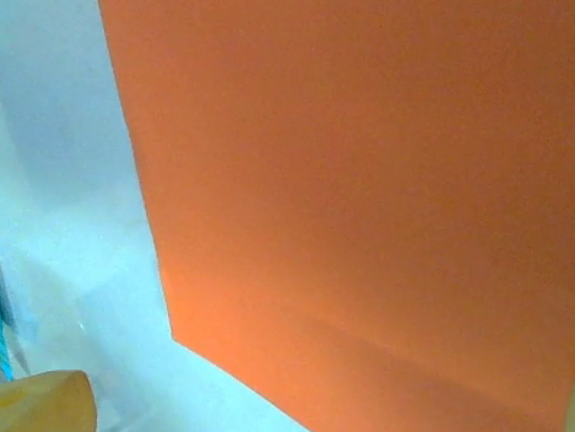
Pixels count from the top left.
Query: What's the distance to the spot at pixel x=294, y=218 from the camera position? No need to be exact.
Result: 14 cm
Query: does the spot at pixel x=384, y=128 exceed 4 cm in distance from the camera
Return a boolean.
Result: true
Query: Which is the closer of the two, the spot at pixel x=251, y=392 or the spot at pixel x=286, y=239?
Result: the spot at pixel x=286, y=239
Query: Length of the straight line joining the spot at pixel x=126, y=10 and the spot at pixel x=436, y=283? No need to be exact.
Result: 11 cm
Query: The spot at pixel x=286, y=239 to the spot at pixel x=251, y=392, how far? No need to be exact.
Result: 8 cm
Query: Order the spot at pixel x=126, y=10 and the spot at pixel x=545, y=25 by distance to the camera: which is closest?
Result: the spot at pixel x=545, y=25
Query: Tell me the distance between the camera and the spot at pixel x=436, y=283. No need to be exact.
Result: 11 cm
